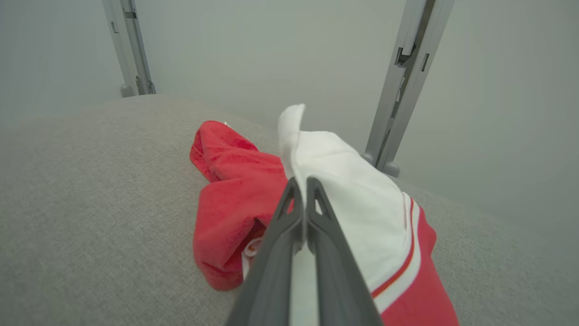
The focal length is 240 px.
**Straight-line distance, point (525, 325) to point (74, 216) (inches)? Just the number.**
16.7

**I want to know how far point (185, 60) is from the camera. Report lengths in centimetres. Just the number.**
85.4

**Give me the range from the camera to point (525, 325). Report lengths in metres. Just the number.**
0.173

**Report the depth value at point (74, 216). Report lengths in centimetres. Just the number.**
23.9

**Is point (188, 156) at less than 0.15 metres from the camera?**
no

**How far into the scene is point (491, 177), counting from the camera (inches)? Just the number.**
19.5

